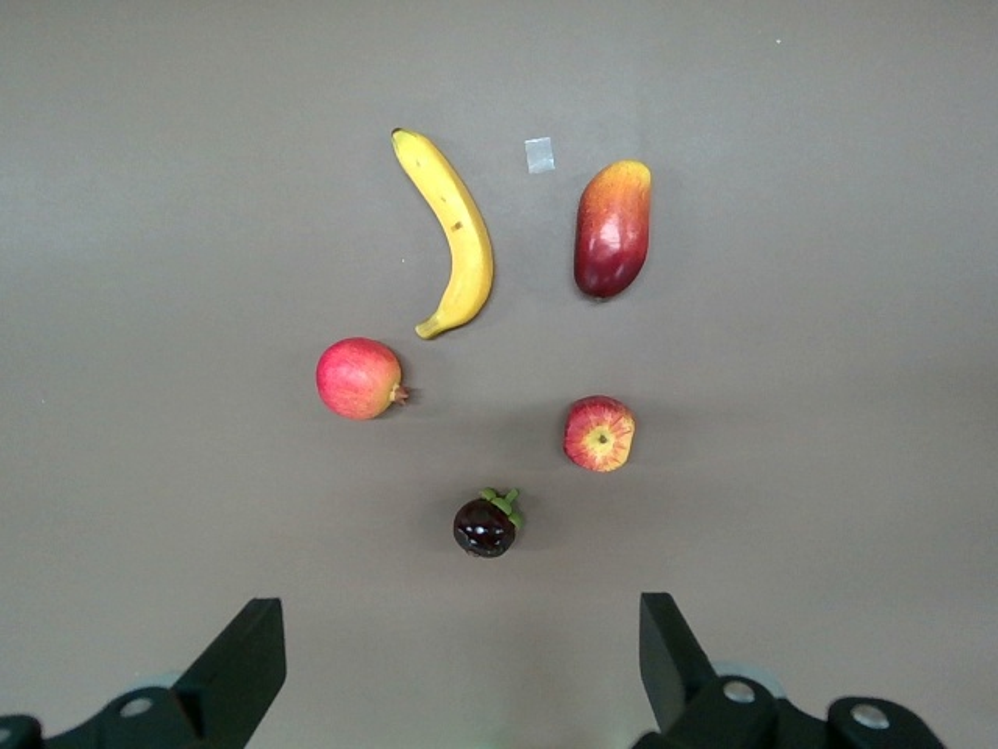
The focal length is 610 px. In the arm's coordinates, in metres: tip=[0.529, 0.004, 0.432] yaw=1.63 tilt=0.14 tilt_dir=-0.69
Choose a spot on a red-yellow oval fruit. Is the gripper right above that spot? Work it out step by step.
Red-yellow oval fruit: pixel (612, 230)
Going straight down, the gripper lands at: (534, 360)
Offset right in the image ≈ 0.068 m
Offset up in the image ≈ 0.120 m
Image right, in the arm's axes = (cos(yaw), sin(yaw)) = (cos(1.63), sin(1.63)) = (-0.059, 0.998)
Image up, in the arm's axes = (-sin(yaw), cos(yaw)) = (-0.998, -0.059)
Move = offset right · image right + offset up · image up = 0.068 · (-0.059, 0.998) + 0.120 · (-0.998, -0.059) = (-0.124, 0.061) m
Goal = tip + move = (0.529, 0.004) + (-0.124, 0.061) = (0.405, 0.065) m
Distance to move = √((-0.124)² + 0.061²) = 0.138 m
Lined up (within 0.02 m)? 0.138 ≥ 0.02, so no
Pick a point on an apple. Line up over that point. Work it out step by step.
Apple: pixel (601, 436)
Going straight down, the gripper lands at: (534, 360)
Offset right in the image ≈ 0.061 m
Offset up in the image ≈ -0.059 m
Image right, in the arm's axes = (cos(yaw), sin(yaw)) = (cos(1.63), sin(1.63)) = (-0.059, 0.998)
Image up, in the arm's axes = (-sin(yaw), cos(yaw)) = (-0.998, -0.059)
Move = offset right · image right + offset up · image up = 0.061 · (-0.059, 0.998) + (-0.059) · (-0.998, -0.059) = (0.055, 0.064) m
Goal = tip + move = (0.529, 0.004) + (0.055, 0.064) = (0.584, 0.068) m
Distance to move = √(0.055² + 0.064²) = 0.084 m
Lined up before the move (within 0.02 m)? 0.084 ≥ 0.02, so no
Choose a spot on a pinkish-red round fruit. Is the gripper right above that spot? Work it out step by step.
Pinkish-red round fruit: pixel (360, 379)
Going straight down, the gripper lands at: (534, 360)
Offset right in the image ≈ -0.154 m
Offset up in the image ≈ -0.006 m
Image right, in the arm's axes = (cos(yaw), sin(yaw)) = (cos(1.63), sin(1.63)) = (-0.059, 0.998)
Image up, in the arm's axes = (-sin(yaw), cos(yaw)) = (-0.998, -0.059)
Move = offset right · image right + offset up · image up = -0.154 · (-0.059, 0.998) + (-0.006) · (-0.998, -0.059) = (0.015, -0.153) m
Goal = tip + move = (0.529, 0.004) + (0.015, -0.153) = (0.544, -0.149) m
Distance to move = √(0.015² + (-0.153)²) = 0.154 m
Lined up (within 0.02 m)? 0.154 ≥ 0.02, so no
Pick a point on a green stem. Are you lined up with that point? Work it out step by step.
Green stem: pixel (504, 503)
Going straight down, the gripper lands at: (534, 360)
Offset right in the image ≈ -0.031 m
Offset up in the image ≈ -0.137 m
Image right, in the arm's axes = (cos(yaw), sin(yaw)) = (cos(1.63), sin(1.63)) = (-0.059, 0.998)
Image up, in the arm's axes = (-sin(yaw), cos(yaw)) = (-0.998, -0.059)
Move = offset right · image right + offset up · image up = -0.031 · (-0.059, 0.998) + (-0.137) · (-0.998, -0.059) = (0.139, -0.023) m
Goal = tip + move = (0.529, 0.004) + (0.139, -0.023) = (0.668, -0.019) m
Distance to move = √(0.139² + (-0.023)²) = 0.141 m
Lined up (within 0.02 m)? 0.141 ≥ 0.02, so no
